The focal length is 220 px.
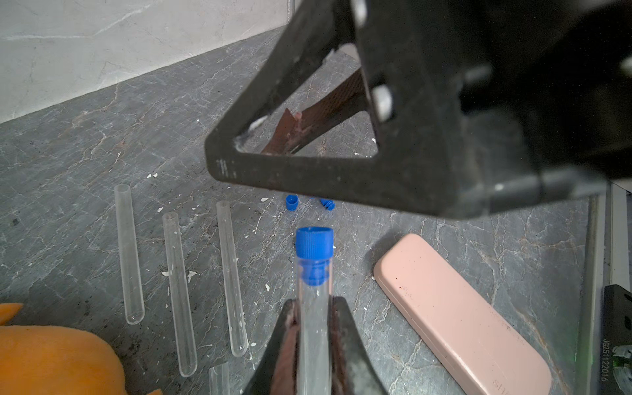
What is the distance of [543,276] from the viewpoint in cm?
27.9

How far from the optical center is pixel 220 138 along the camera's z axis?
0.288 ft

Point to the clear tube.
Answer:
(312,329)

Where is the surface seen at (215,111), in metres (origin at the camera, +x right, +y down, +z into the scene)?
(-0.168, -0.121, 0.371)

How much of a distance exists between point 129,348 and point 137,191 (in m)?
0.163

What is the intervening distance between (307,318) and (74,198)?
0.336 meters

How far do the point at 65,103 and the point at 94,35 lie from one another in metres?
0.110

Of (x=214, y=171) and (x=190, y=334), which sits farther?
(x=190, y=334)

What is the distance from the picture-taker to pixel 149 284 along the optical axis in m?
0.224

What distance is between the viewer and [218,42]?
48.5cm

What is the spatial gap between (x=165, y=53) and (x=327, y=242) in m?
0.514

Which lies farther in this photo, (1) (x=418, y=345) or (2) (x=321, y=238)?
(1) (x=418, y=345)

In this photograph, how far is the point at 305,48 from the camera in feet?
0.228

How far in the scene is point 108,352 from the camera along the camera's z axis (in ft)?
0.581

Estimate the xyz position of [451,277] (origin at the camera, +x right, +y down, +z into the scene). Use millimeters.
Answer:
(143, 88, 233)

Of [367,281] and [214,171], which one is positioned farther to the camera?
[367,281]

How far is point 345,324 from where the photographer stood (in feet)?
0.240

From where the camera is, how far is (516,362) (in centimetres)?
19.8
